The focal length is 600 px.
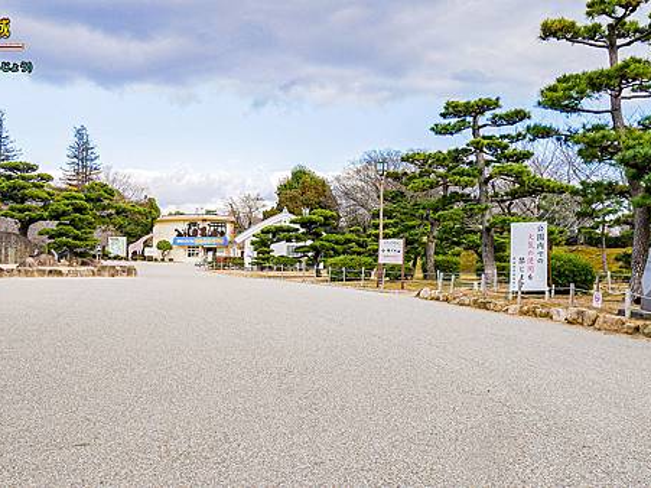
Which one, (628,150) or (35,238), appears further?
(35,238)

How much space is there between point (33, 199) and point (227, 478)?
32275mm

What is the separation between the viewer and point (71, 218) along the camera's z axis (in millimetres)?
28974

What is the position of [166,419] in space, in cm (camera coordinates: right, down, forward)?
(-103, 114, 385)

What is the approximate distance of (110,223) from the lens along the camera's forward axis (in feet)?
113

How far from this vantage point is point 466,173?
2060 centimetres

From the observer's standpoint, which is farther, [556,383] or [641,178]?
[641,178]

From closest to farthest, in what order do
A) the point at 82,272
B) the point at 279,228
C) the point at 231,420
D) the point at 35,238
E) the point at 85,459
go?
the point at 85,459 < the point at 231,420 < the point at 82,272 < the point at 279,228 < the point at 35,238

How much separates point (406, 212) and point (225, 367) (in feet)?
69.0

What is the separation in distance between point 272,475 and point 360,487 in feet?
1.46

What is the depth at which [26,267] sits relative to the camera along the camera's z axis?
78.8ft

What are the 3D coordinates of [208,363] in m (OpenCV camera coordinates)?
(-1.14, 1.16, 5.80)

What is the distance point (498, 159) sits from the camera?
66.7 feet

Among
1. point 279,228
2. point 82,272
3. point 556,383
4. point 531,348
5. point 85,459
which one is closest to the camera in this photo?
point 85,459

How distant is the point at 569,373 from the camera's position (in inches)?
231

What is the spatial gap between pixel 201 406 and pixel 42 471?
4.45 feet

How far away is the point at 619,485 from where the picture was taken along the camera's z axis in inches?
118

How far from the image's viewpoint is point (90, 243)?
95.4 ft

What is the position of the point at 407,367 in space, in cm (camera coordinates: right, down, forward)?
(80, 120, 587)

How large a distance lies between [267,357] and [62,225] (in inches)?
1017

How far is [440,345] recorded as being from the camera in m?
7.39

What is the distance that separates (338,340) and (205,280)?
17.1 m

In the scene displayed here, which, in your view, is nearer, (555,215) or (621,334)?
(621,334)
